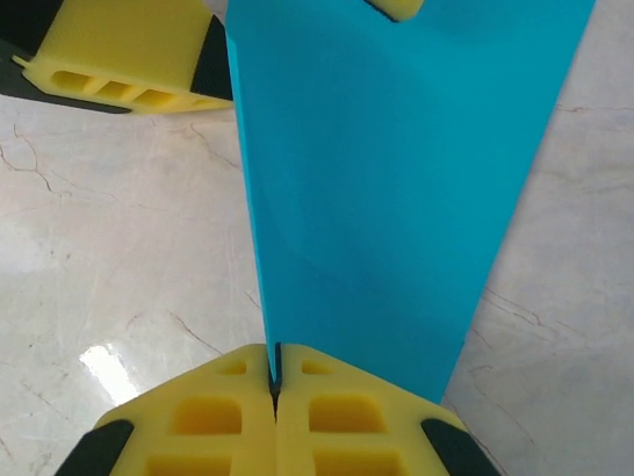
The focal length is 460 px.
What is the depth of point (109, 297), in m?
0.138
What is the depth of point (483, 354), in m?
0.106
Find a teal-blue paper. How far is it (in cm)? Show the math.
Pixel: (391, 136)
Edge pixels: (236, 104), (518, 195)
Size in pixels = √((518 - 236)² + (195 - 104)²) = 296 px
Real size ≈ 8.0 cm
Distance from the camera = focal length × real size / size in pixels = 460 × 8.0 / 296 = 12.4 cm
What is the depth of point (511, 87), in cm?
12.1
